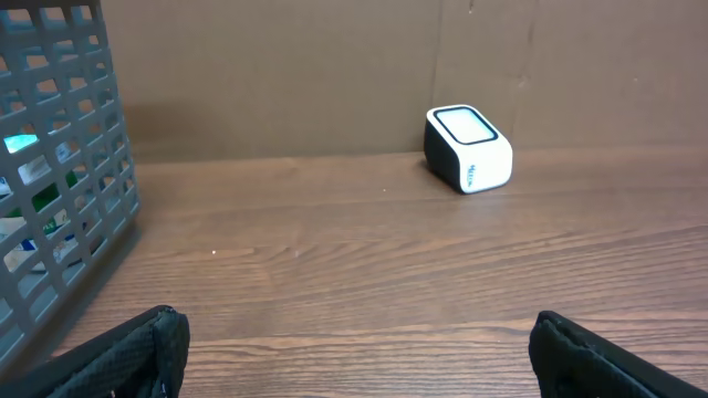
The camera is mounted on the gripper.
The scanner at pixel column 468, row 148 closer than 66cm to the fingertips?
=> Yes.
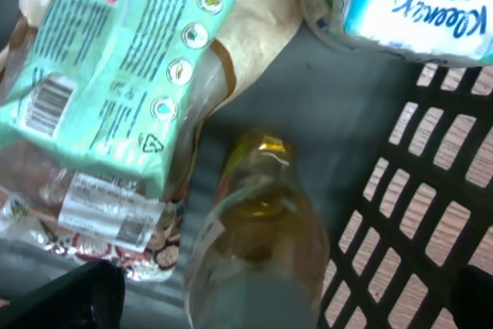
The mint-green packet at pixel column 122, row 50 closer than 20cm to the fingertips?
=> Yes.
